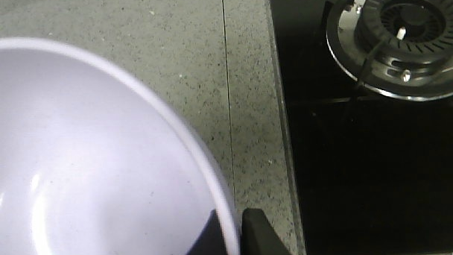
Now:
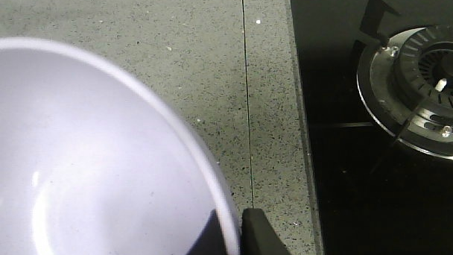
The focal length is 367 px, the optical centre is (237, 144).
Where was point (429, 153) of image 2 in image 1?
[390, 94]
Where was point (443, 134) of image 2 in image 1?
[404, 78]
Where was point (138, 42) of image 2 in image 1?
[123, 8]
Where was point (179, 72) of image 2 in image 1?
[161, 34]
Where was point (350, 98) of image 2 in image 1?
[320, 51]
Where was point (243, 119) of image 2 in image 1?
[222, 73]
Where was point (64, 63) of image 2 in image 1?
moved
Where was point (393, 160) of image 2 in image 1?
[358, 102]
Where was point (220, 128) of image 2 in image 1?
[201, 81]
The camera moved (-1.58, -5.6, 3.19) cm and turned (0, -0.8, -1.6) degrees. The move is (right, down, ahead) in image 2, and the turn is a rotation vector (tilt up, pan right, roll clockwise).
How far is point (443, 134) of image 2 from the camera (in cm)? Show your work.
Match in image 1: (404, 78)
Lens distortion: small
Corrected for the turn = (404, 78) rotated by (0, 0.8, 1.6) degrees = (412, 82)
Disparity in y = 82 - 134 = -52 px
Pixels from centre = 82 - 144 = -62 px
Depth = (focal length * move down - pixels from centre * move ahead) / disparity = (367 * (-5.6) - (-62) * 3.19) / (-52) = (-2055.2 - (-197.78)) / (-52) = -1857.42 / (-52) = 35.7 cm
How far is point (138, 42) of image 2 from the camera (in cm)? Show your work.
Match in image 1: (123, 8)
Lens distortion: small
Corrected for the turn = (123, 8) rotated by (0, 0.8, 1.6) degrees = (132, 6)
Disparity in y = 6 - 42 = -36 px
Pixels from centre = 6 - 144 = -138 px
Depth = (focal length * move down - pixels from centre * move ahead) / disparity = (367 * (-5.6) - (-138) * 3.19) / (-36) = (-2055.2 - (-440.22)) / (-36) = -1614.98 / (-36) = 44.9 cm
